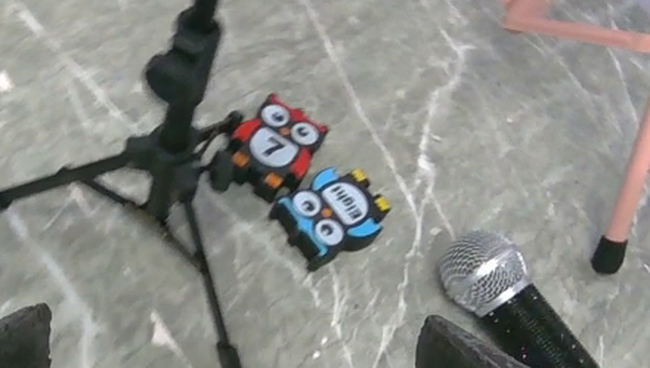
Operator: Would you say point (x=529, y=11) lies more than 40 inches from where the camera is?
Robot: no
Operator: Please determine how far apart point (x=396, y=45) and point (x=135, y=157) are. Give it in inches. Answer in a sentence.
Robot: Point (x=396, y=45) and point (x=135, y=157) sit about 11.6 inches from each other.
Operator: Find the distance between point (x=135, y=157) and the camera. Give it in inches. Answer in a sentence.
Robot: The z-distance from the camera to point (x=135, y=157) is 12.3 inches.
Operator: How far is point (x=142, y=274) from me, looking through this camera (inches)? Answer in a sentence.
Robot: From the viewpoint of this photo, point (x=142, y=274) is 14.2 inches away.
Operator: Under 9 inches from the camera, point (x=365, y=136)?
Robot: no
